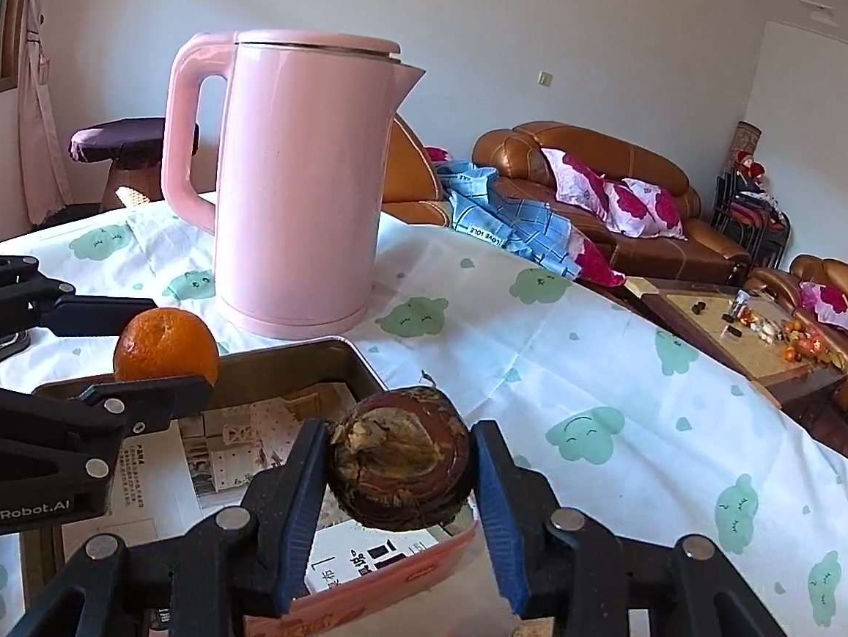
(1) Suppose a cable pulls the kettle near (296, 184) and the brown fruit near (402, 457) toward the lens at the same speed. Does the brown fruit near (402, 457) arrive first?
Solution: yes
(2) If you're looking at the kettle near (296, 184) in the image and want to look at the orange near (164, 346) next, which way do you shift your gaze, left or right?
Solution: left
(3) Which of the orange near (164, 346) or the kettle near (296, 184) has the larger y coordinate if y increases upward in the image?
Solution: the kettle
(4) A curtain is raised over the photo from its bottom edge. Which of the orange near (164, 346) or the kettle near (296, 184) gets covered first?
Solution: the orange
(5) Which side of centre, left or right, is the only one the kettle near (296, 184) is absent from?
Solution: right
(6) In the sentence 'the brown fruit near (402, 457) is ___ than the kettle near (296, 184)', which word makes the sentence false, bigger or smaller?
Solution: bigger
